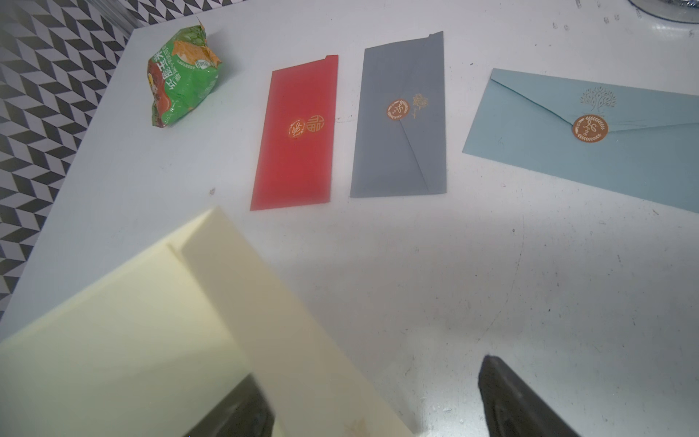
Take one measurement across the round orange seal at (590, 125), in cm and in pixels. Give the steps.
Real size ~ 2.8 cm
Edges: (590, 114), (590, 142)
Size in pixels = 142 - 114 = 28 px
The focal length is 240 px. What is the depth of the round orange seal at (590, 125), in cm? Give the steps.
Depth = focal length * real size / size in pixels = 240 * 2.8 / 28 = 24.0 cm
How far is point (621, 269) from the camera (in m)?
0.203
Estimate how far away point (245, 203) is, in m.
0.324
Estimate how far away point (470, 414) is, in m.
0.199
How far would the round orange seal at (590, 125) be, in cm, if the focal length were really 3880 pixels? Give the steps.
Depth = focal length * real size / size in pixels = 3880 * 2.8 / 28 = 388.0 cm
